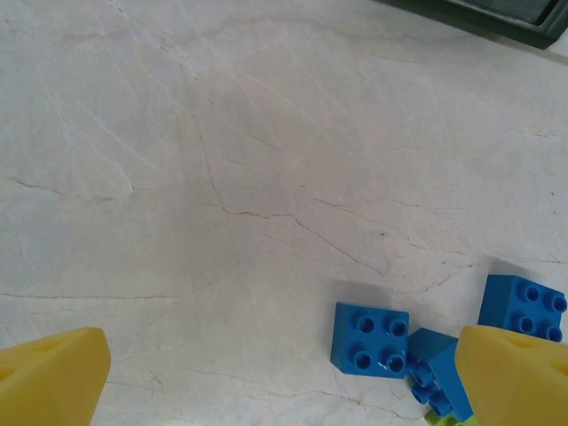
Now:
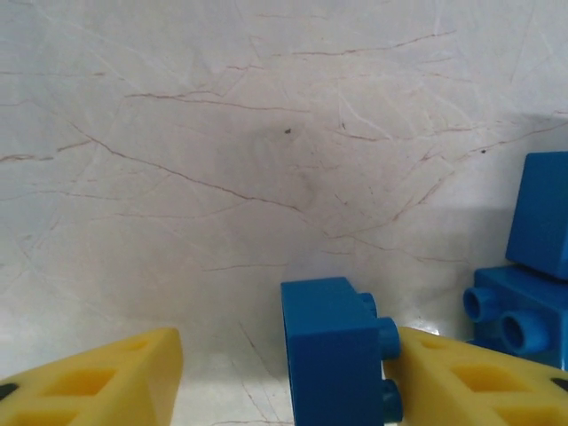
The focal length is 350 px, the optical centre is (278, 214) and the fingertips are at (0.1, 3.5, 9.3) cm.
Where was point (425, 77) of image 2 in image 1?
[446, 225]
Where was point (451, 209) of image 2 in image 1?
[453, 291]
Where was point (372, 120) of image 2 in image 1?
[421, 239]
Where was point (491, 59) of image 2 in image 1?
[475, 224]
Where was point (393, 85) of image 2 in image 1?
[432, 225]
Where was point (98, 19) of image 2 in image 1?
[308, 164]
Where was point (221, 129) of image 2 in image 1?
[352, 225]
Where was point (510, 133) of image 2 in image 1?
[482, 260]
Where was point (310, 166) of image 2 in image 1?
[390, 253]
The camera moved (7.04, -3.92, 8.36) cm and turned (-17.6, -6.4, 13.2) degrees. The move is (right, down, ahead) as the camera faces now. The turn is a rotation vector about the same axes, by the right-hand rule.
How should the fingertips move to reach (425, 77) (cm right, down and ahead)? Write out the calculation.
Match in image 1: (446, 225)
Lens distortion: small
With the camera's turn undone = (446, 225) rotated by (17.6, 6.4, -13.2) degrees = (493, 63)
Shift in x = 493 − 425 = 68 px
Pixels from centre = 493 − 278 = 215 px
Depth = (focal length × move right − pixels from centre × move ahead) / shift = (350 × 7.04 − 215 × 8.36) / 68 = (2464 − 1797.4) / 68 = 666.6 / 68 = 9.8 cm
Right of the camera = (x − centre x) × depth / focal length = (425 − 278) × 9.8 / 350 = 4.1 cm
Down from the camera = (y − centre y) × depth / focal length = (77 − 214) × 9.8 / 350 = -3.8 cm
Offset = (right, down, depth) − fingertips = (4.1, -3.8, 9.8) − (0.1, 3.5, 9.3) = (4.0, -7.3, 0.5) cm
Between the fingers? no
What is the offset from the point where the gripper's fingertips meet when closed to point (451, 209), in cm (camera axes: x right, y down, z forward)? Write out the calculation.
Match in image 1: (453, 291)
Lens distortion: small
With the camera's turn undone = (453, 291) rotated by (17.6, 6.4, -13.2) degrees = (506, 135)
Shift in y = 135 − 209 = -74 px
Pixels from centre = 135 − 214 = -79 px
Depth = (focal length × move down − pixels from centre × move ahead) / shift = (350 × (-3.92) − (-79) × 8.36) / (-74) = (-1372 − (-660.44)) / (-74) = -711.56 / (-74) = 9.6 cm
Right of the camera = (x − centre x) × depth / focal length = (451 − 278) × 9.6 / 350 = 4.7 cm
Down from the camera = (y − centre y) × depth / focal length = (209 − 214) × 9.6 / 350 = -0.1 cm
Offset = (right, down, depth) − fingertips = (4.7, -0.1, 9.6) − (0.1, 3.5, 9.3) = (4.6, -3.6, 0.3) cm
Between the fingers? no
